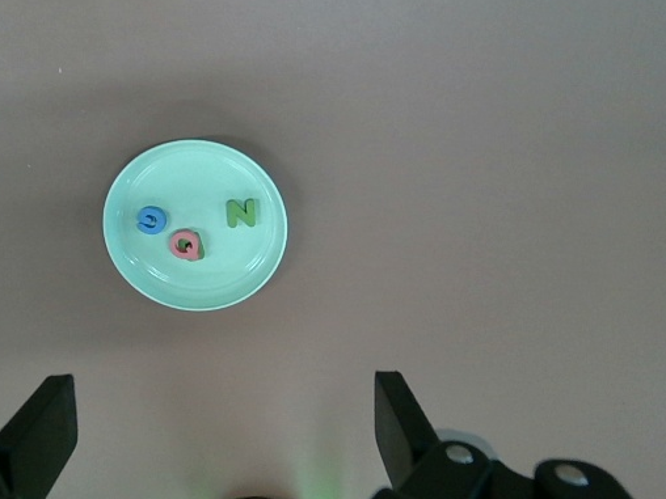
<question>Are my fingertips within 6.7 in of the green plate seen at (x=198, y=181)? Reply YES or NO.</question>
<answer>NO</answer>
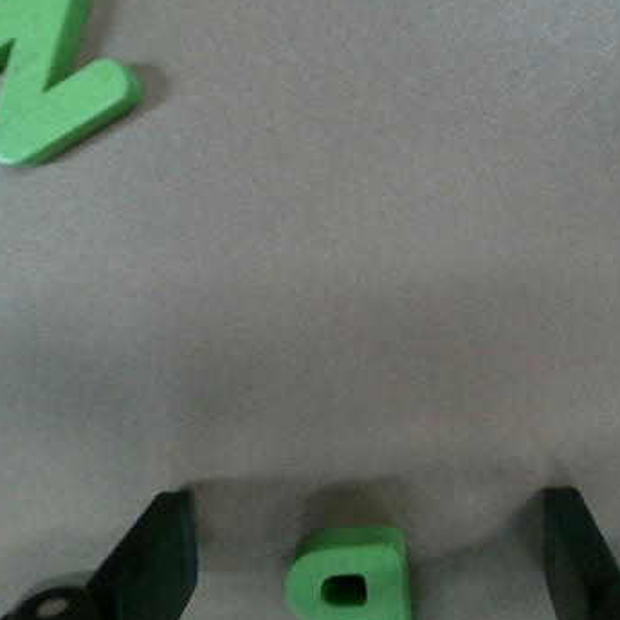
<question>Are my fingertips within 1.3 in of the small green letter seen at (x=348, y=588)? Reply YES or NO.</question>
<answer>YES</answer>
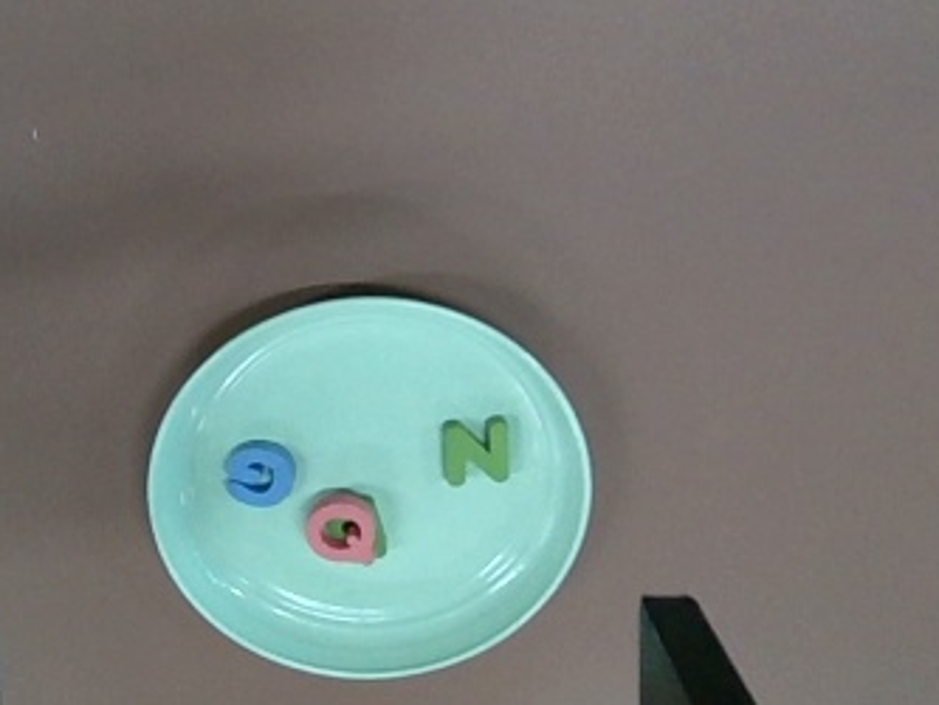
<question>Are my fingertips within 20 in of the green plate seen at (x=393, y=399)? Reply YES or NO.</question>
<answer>YES</answer>
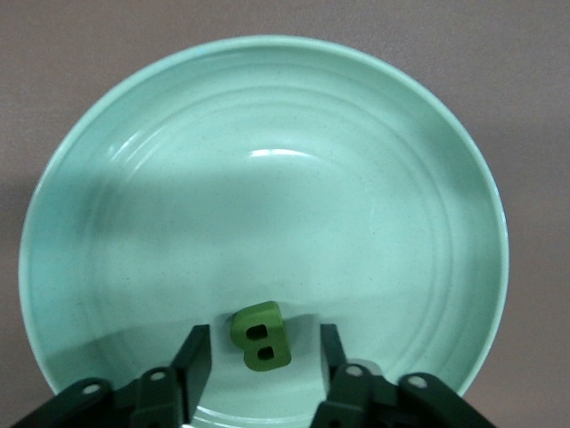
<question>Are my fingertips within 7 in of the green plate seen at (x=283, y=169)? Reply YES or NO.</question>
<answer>YES</answer>
